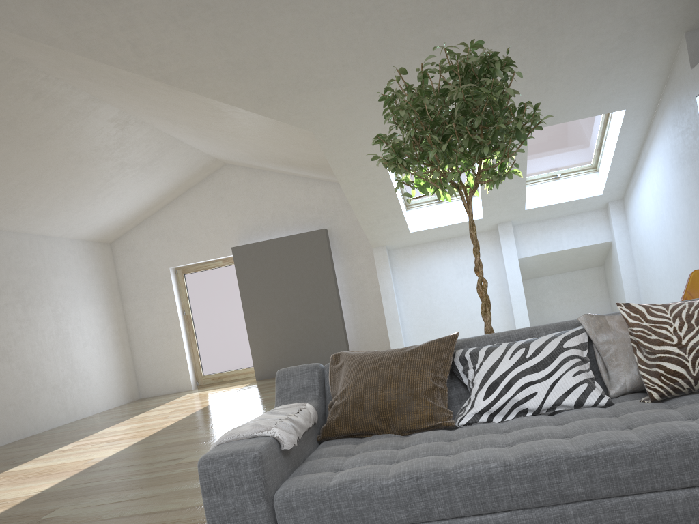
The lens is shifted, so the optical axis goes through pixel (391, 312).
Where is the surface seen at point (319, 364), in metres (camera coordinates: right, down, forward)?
(-0.31, 0.22, 2.60)

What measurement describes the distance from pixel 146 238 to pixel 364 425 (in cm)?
939

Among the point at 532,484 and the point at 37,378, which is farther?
the point at 37,378

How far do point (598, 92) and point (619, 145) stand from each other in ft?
3.81

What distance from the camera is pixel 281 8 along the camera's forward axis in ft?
15.8

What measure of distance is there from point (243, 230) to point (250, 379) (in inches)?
101

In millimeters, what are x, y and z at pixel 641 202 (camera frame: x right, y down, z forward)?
(3191, -1396, 7736)

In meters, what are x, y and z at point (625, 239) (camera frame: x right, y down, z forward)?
(3.29, -1.03, 8.50)

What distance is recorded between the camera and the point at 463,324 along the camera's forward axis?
355 inches

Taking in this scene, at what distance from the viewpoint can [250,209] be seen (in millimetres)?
10233

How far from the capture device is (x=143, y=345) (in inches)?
417

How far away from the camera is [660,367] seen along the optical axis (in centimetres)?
199

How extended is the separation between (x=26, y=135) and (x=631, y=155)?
6.99 m

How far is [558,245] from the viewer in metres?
8.79

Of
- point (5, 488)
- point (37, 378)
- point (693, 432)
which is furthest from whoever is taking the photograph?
point (37, 378)

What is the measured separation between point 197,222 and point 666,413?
968 centimetres

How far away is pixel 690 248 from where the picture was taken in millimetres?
6402

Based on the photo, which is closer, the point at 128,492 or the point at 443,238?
the point at 128,492

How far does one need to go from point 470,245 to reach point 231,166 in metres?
4.35

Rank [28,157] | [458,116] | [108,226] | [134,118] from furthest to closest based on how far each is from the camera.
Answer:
[108,226] > [134,118] > [28,157] > [458,116]

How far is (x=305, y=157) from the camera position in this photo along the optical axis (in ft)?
26.2

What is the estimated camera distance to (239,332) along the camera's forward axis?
10572 millimetres

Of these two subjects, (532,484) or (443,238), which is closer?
(532,484)
